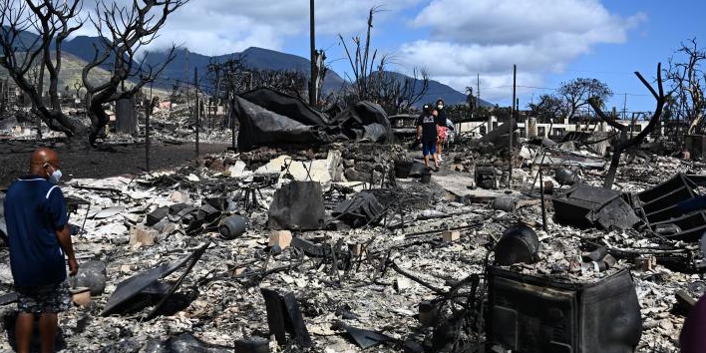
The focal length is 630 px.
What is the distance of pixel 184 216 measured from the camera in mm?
8889

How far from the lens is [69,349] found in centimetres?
461

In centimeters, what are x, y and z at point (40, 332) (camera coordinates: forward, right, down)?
(442, -218, 109)

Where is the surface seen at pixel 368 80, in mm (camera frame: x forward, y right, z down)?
(28939, 723, -4438)

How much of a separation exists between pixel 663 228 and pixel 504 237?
2946 millimetres

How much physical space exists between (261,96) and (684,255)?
11364mm

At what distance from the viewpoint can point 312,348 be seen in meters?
4.55

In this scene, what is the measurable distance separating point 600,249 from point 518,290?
379 centimetres

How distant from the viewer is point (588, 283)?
12.2ft

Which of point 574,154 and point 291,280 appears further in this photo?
point 574,154

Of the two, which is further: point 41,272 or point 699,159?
point 699,159

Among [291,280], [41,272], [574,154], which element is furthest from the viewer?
[574,154]

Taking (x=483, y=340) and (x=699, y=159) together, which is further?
(x=699, y=159)

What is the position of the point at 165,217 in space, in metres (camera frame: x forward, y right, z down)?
(8.89, -2.65, 0.58)

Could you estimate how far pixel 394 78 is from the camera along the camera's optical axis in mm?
31176

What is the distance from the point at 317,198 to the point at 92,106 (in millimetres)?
12498

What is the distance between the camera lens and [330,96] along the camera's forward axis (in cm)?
3127

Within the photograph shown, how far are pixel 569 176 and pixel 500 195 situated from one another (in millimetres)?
2744

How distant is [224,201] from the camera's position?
9306 mm

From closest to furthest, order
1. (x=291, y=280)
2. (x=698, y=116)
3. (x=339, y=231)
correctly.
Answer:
(x=291, y=280) → (x=339, y=231) → (x=698, y=116)

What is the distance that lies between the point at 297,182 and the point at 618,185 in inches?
326

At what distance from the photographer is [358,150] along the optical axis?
15627mm

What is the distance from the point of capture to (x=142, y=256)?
24.1 feet
